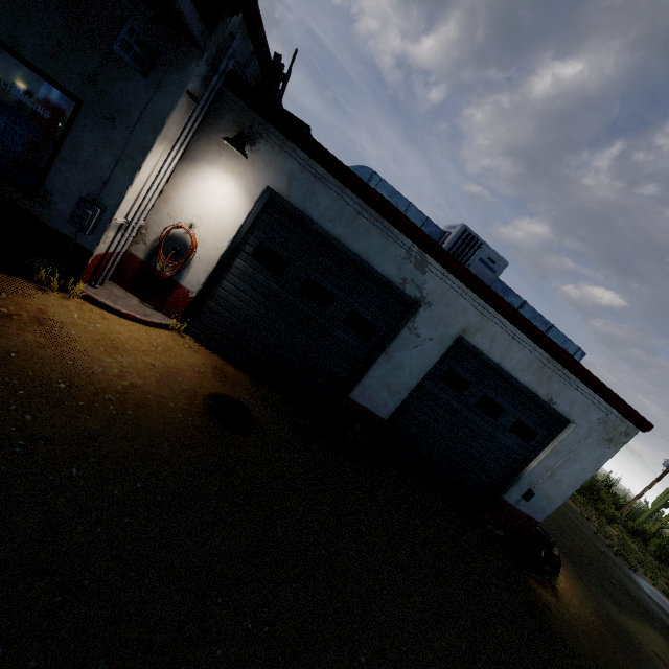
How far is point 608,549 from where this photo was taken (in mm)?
18328

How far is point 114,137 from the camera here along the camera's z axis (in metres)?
4.69

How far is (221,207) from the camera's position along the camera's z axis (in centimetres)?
585

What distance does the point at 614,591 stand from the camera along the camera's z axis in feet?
38.9

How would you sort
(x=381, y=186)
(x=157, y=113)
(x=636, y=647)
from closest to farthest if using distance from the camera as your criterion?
(x=157, y=113) → (x=381, y=186) → (x=636, y=647)

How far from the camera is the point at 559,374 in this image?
7.12m

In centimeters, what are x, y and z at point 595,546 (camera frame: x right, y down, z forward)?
(1258, 1021, 1614)

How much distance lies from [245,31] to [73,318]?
4922mm

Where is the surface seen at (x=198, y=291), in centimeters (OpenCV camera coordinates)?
(-254, -81, 623)

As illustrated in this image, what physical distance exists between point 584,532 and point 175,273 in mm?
22323

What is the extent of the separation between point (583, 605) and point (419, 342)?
8.36m

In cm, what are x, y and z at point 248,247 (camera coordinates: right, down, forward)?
(-160, -162, 622)

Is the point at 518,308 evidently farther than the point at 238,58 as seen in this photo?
Yes

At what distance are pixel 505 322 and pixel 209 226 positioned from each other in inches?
235

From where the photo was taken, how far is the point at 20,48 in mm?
4355

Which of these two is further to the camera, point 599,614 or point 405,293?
point 599,614

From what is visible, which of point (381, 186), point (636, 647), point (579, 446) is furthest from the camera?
point (636, 647)

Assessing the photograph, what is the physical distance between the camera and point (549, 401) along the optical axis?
7.31 meters

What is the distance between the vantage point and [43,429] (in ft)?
10.5

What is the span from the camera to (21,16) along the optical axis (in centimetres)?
427

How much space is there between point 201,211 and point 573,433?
9065mm

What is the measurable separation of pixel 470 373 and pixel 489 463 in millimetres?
2411

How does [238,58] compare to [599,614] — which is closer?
[238,58]
